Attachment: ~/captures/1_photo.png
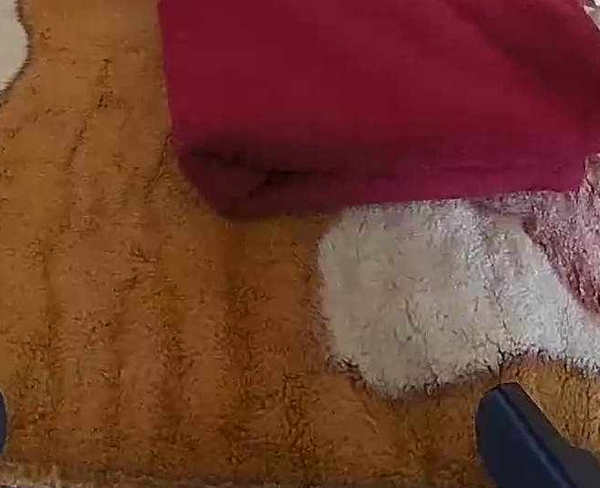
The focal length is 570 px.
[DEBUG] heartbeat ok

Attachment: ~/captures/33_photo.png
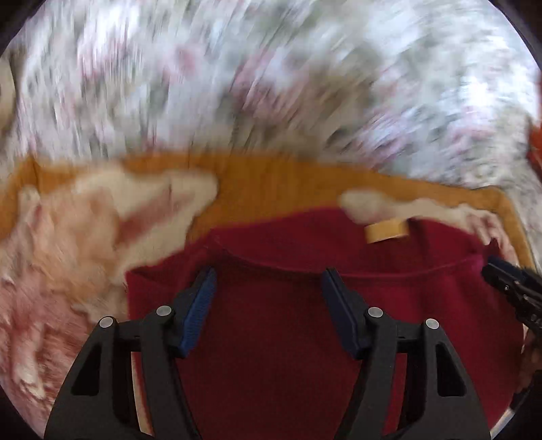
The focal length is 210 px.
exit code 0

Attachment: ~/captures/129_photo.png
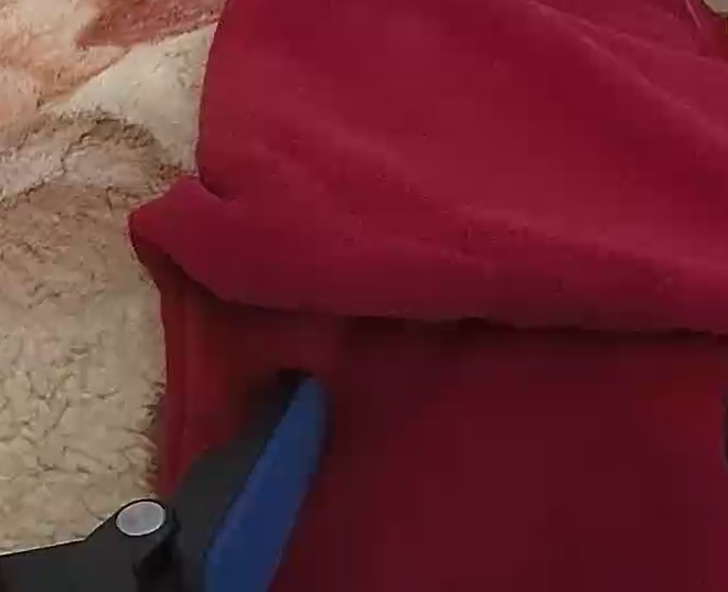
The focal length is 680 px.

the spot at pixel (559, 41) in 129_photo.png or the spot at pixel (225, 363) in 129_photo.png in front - the spot at pixel (225, 363) in 129_photo.png
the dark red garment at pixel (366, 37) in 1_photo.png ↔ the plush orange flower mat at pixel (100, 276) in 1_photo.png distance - 130 mm
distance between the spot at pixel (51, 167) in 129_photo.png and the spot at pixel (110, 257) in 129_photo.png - 34 mm
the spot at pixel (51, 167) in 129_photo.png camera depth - 152 mm
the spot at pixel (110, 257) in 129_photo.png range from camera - 139 mm
